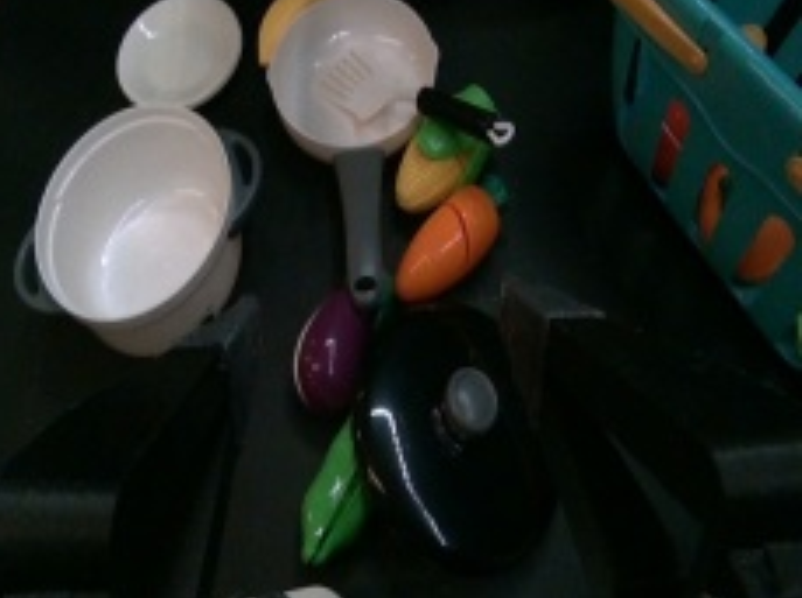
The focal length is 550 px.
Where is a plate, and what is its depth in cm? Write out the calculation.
Pixel: (183, 47)
Opposite edges: (120, 50), (239, 50)
Size in the image = 239 - 120 = 119 px
Real size ≈ 9.4 cm
Depth = focal length × real size / size in the image = 550 × 9.4 / 119 = 43.4 cm
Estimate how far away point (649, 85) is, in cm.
31.6
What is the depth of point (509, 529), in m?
0.263
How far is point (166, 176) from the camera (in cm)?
35.2
